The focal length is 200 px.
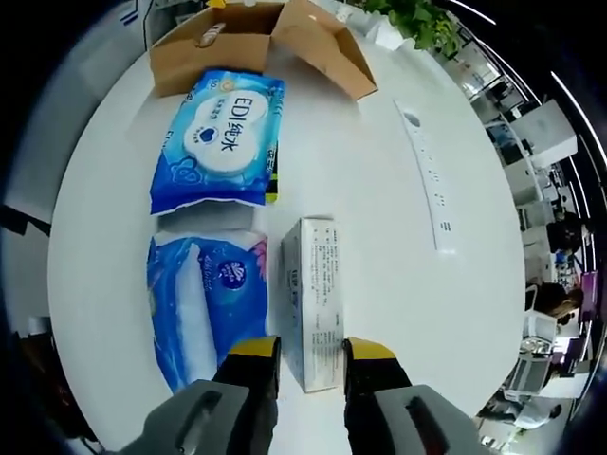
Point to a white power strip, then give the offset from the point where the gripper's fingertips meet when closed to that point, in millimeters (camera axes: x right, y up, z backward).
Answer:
[430,175], offset (177, 165, -139)

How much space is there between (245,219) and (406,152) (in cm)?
25.2

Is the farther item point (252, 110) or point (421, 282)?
point (421, 282)

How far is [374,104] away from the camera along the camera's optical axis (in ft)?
0.865

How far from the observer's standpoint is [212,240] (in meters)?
0.114

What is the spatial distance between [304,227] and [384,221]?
132mm

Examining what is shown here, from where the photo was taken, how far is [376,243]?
0.686ft

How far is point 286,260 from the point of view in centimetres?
15.6

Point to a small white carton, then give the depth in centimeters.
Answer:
[318, 299], 11.5 centimeters

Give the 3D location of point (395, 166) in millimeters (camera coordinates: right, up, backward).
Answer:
(113, 107, -243)

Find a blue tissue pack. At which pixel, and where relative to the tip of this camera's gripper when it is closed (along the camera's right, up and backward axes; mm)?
(204, 299), offset (-69, 26, 33)

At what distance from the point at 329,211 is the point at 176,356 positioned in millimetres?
180

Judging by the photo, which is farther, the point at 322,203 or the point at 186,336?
the point at 322,203

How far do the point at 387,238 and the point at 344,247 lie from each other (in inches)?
2.24

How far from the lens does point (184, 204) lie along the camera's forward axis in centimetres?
12.3

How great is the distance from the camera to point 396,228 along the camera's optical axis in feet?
0.730

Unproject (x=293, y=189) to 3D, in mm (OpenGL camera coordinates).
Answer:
(-18, 54, -192)

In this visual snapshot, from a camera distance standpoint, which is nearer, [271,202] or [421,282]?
[271,202]

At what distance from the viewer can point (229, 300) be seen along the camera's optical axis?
10.0 centimetres

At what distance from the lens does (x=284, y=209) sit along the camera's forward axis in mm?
185
